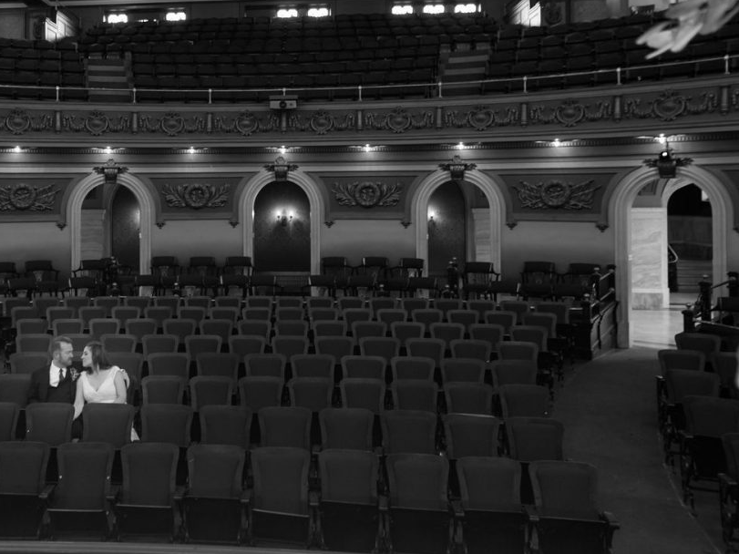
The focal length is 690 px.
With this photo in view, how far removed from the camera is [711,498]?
7.24m

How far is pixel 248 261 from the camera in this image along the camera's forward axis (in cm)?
1481

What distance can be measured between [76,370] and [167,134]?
8760 millimetres

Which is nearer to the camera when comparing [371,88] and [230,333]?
[230,333]

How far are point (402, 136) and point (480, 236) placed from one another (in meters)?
6.23

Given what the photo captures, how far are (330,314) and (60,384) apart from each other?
488 centimetres

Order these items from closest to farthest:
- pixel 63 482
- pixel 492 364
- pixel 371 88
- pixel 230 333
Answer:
pixel 63 482 → pixel 492 364 → pixel 230 333 → pixel 371 88

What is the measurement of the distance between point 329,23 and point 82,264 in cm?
1036

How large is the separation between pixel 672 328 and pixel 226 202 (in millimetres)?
9400

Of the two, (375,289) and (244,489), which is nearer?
(244,489)

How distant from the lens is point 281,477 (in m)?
5.05

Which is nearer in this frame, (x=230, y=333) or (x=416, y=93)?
(x=230, y=333)

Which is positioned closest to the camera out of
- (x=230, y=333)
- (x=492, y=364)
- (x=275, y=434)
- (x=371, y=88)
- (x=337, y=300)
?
(x=275, y=434)

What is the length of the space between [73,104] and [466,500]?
11602mm

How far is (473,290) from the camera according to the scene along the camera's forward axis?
1485cm

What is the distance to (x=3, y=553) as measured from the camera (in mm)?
3525

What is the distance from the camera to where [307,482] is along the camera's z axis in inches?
198

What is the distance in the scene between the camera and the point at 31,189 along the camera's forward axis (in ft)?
45.3

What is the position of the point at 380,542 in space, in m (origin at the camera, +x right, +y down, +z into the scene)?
(0.02, 1.85, 5.24)

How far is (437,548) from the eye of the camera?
504 cm

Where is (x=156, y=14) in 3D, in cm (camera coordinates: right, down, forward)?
(-716, -887, 2164)

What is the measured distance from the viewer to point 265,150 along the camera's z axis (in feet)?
49.7

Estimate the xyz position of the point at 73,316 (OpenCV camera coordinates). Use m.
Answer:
(-4.39, 0.61, 9.73)
